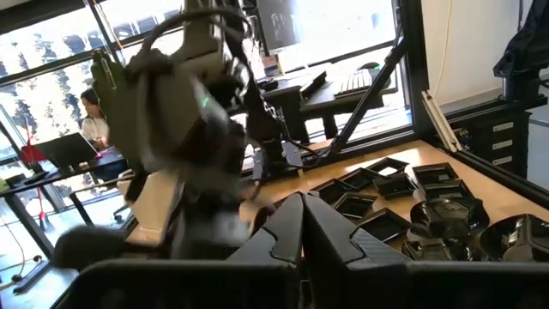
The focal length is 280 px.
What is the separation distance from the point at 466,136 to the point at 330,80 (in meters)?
0.814

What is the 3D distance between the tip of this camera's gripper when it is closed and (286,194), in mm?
489

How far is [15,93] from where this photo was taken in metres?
2.991

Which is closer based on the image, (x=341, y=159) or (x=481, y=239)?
(x=481, y=239)

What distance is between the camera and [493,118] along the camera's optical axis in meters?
0.637

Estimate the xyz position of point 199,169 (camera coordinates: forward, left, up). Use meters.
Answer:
(0.212, 0.059, -0.009)

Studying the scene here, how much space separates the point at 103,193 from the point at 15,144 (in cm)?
112.1

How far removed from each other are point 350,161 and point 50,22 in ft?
11.544

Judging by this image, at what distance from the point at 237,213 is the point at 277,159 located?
0.441m

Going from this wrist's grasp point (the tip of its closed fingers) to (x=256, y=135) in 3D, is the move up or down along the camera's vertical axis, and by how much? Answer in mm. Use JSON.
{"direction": "up", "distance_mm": 69}

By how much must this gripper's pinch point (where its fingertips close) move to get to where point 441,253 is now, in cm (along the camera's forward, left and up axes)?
(19.2, -17.0, -8.7)

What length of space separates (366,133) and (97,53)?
0.614 metres

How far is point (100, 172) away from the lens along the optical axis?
6.584 feet

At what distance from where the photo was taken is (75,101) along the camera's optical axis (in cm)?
302.6

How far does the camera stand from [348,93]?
3.298ft

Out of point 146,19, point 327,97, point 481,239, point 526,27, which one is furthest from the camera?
point 146,19

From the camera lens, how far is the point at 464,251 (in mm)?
295

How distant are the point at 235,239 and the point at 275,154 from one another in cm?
46.8

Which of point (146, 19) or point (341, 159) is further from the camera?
point (146, 19)

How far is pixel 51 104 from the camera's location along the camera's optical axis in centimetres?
303.2

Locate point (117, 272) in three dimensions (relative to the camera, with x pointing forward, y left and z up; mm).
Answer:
(34, 20, -14)

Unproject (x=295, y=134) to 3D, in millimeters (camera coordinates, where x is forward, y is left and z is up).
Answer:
(1122, -75, 92)

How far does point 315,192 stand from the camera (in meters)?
0.536

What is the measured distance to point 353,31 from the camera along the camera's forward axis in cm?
285.9

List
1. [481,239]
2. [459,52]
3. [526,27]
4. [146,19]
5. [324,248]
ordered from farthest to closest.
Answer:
[146,19], [459,52], [526,27], [481,239], [324,248]

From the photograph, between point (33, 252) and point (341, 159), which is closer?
point (341, 159)

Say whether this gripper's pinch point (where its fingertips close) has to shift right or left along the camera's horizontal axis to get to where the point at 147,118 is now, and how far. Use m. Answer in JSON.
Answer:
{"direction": "left", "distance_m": 0.108}
